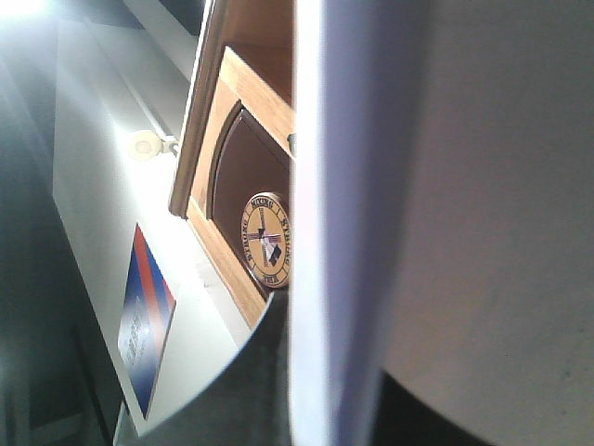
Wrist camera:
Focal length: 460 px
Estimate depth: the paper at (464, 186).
Looking through the camera, the paper at (464, 186) is about 35.2 cm away.
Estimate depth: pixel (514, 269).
Looking through the camera, pixel (514, 269) is about 36.7 cm away.
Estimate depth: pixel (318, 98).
Looking through the camera, pixel (318, 98) is about 8.0 cm away.
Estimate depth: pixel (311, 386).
Looking through the camera, pixel (311, 386) is about 6.6 cm away.
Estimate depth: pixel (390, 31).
Looking through the camera, pixel (390, 31) is about 12.2 cm away.
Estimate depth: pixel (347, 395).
Looking through the camera, pixel (347, 395) is about 6.7 cm away.
